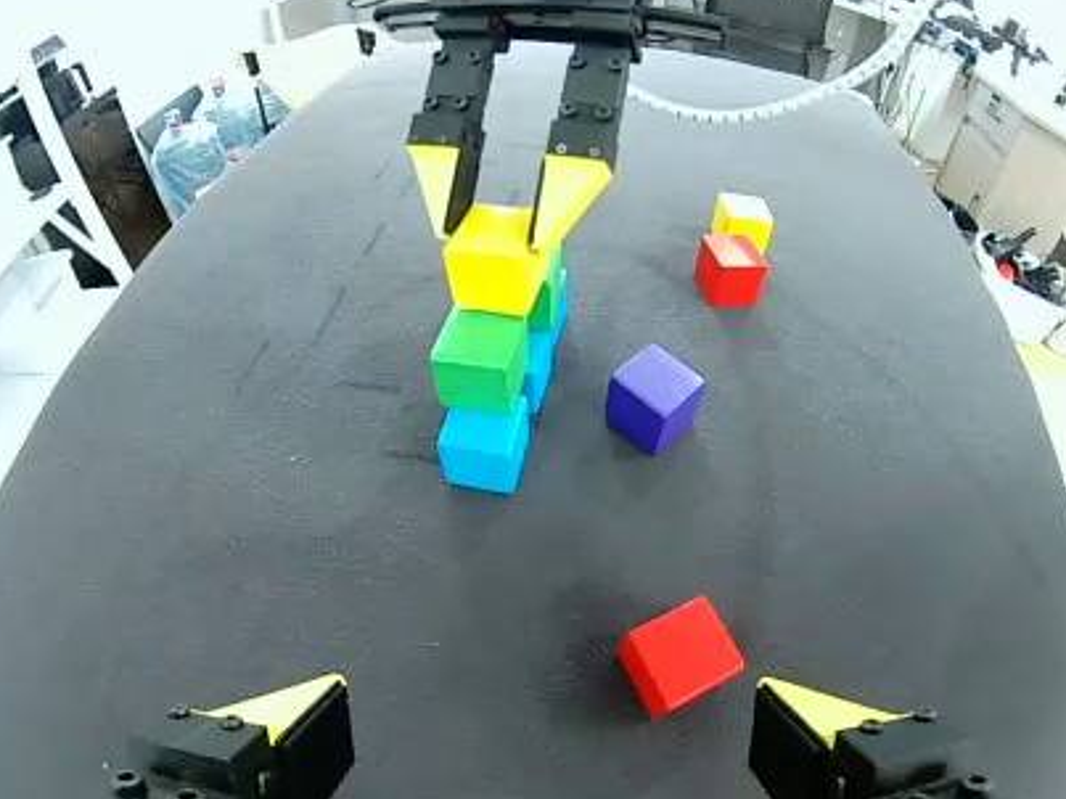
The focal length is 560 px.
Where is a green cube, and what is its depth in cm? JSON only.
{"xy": [480, 353], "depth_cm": 19.9}
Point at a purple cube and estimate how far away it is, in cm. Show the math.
Location: (657, 392)
Edge pixels: (625, 433), (678, 364)
Size in the image = √((678 − 625)² + (433 − 364)²) = 87 px
True size ≈ 3.8 cm
Distance = focal length × true size / size in the image = 560 × 3.8 / 87 = 24.5 cm
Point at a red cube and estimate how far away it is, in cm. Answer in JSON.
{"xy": [678, 654], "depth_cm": 17.3}
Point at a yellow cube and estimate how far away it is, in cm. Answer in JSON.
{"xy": [498, 273], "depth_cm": 19.0}
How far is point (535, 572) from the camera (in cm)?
21.9
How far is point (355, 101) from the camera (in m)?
0.477
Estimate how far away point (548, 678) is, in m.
0.198
